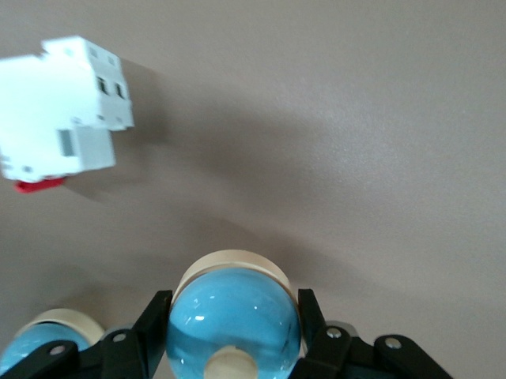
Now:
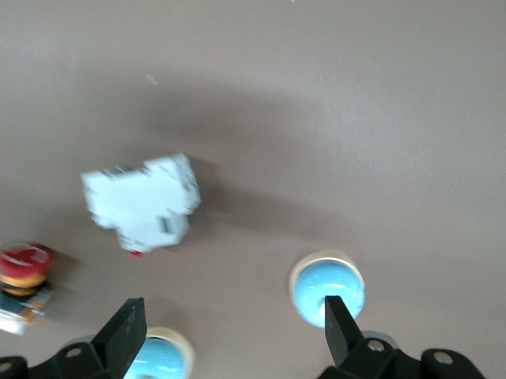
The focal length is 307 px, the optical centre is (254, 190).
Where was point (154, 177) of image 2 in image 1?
[54, 64]
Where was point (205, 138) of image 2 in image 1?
[149, 37]
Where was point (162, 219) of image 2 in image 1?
[63, 134]
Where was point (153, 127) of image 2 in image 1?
[77, 13]
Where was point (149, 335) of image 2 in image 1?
[40, 319]
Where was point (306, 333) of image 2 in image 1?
hidden
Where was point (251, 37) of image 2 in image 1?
out of view
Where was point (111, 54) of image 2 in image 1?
out of view
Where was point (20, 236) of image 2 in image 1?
out of view
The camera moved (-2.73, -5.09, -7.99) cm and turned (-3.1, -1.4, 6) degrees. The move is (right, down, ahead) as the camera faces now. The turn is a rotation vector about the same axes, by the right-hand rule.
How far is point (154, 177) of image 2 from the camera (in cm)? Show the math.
In image 1: (54, 64)
Lens distortion: small
With the camera's turn undone = (54, 64) rotated by (3.1, 1.4, -6) degrees = (47, 68)
Shift in y = 68 - 177 = -109 px
Pixels from centre = 68 - 190 = -122 px
Depth = (focal length * move down - pixels from centre * move ahead) / shift = (307 * (-5.09) - (-122) * (-7.99)) / (-109) = (-1562.63 - 974.78) / (-109) = -2537.41 / (-109) = 23.3 cm
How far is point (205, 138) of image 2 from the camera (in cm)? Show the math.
In image 1: (149, 37)
Lens distortion: small
With the camera's turn undone = (149, 37) rotated by (3.1, 1.4, -6) degrees = (138, 29)
Shift in y = 29 - 138 = -109 px
Pixels from centre = 29 - 190 = -161 px
Depth = (focal length * move down - pixels from centre * move ahead) / shift = (307 * (-5.09) - (-161) * (-7.99)) / (-109) = (-1562.63 - 1286.39) / (-109) = -2849.02 / (-109) = 26.1 cm
